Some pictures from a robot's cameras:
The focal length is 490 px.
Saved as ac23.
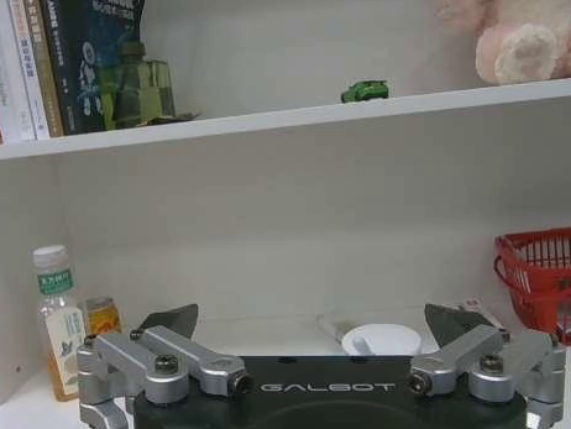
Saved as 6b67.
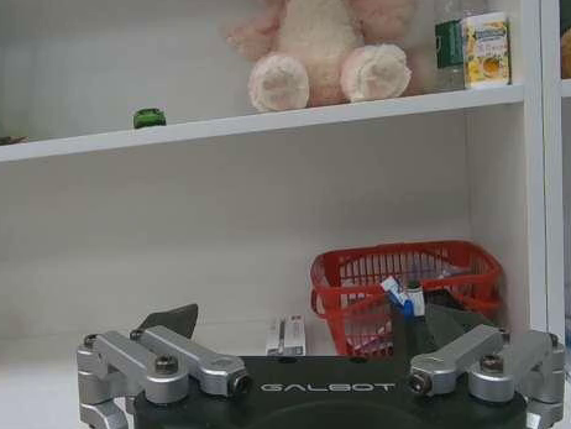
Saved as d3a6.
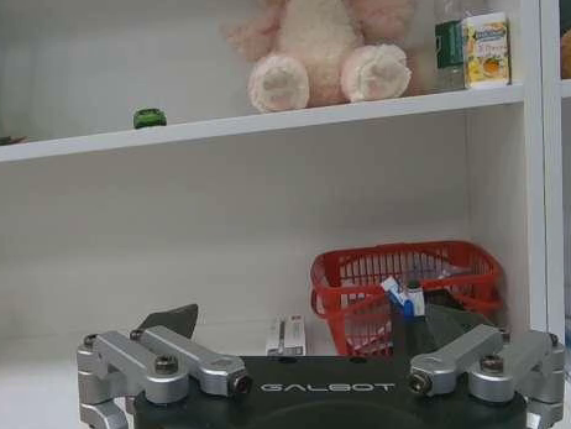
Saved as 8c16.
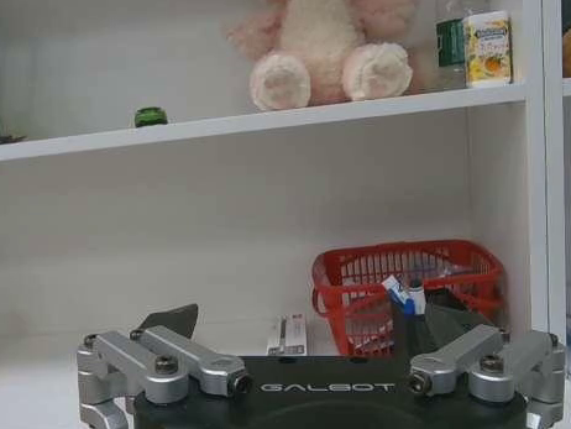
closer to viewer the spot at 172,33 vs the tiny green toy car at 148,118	tiny green toy car at 148,118
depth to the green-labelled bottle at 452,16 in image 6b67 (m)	0.58
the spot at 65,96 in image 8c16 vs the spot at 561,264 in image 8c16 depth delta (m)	0.25
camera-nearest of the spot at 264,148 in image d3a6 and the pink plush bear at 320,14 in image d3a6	pink plush bear at 320,14 in image d3a6
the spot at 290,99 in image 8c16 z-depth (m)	0.55
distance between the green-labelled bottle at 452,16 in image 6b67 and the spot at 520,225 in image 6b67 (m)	0.26
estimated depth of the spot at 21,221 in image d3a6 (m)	0.85
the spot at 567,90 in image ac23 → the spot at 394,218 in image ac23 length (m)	0.34
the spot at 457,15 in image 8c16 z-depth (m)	0.58
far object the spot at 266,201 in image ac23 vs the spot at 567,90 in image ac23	spot at 266,201 in image ac23
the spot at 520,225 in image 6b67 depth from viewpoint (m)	0.56
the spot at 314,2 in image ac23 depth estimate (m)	0.73
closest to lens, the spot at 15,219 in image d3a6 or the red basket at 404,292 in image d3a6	red basket at 404,292 in image d3a6
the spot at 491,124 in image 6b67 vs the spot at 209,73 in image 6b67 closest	spot at 491,124 in image 6b67
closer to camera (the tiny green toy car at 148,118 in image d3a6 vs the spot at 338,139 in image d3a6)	tiny green toy car at 148,118 in image d3a6
